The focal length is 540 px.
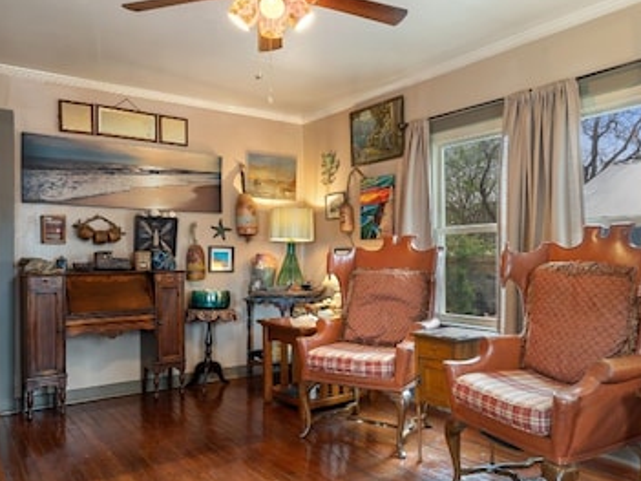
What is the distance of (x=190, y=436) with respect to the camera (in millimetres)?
3575

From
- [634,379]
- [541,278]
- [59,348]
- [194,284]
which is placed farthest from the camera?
[194,284]

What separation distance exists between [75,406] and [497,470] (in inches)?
130

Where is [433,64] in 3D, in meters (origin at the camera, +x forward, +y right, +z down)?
(4.12, 0.88, -1.35)

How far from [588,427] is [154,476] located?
2201 millimetres

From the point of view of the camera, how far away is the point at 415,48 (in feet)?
12.5

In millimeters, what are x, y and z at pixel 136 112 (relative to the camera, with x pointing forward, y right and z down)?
(4847, -1577, -1105)

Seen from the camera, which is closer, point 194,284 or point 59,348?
point 59,348

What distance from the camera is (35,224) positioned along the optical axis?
14.7ft

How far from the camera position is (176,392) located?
4.77m

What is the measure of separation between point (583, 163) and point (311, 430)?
2.43m

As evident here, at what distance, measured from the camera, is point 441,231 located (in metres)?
4.20

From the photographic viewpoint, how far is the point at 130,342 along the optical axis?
4.83m

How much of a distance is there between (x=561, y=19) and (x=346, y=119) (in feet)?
7.45

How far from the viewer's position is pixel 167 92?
4.90m

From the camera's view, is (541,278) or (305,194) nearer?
(541,278)

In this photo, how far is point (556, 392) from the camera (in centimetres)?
219

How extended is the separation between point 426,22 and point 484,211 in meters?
1.37

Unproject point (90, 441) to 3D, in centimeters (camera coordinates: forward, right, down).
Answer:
(355, -145, 128)

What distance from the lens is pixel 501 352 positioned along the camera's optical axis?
8.76ft

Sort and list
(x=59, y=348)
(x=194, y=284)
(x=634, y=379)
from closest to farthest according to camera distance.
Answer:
(x=634, y=379), (x=59, y=348), (x=194, y=284)

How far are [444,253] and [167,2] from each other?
2.68 meters

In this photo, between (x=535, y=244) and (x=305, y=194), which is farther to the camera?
(x=305, y=194)
